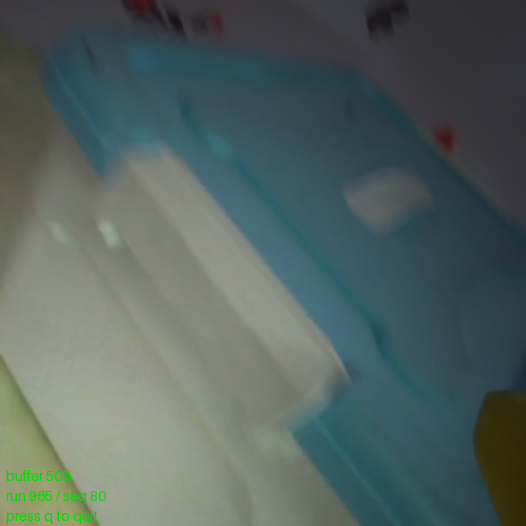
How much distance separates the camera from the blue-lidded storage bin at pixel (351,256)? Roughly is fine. I'd say 21 centimetres.
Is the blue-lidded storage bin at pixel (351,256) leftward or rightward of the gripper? Right.
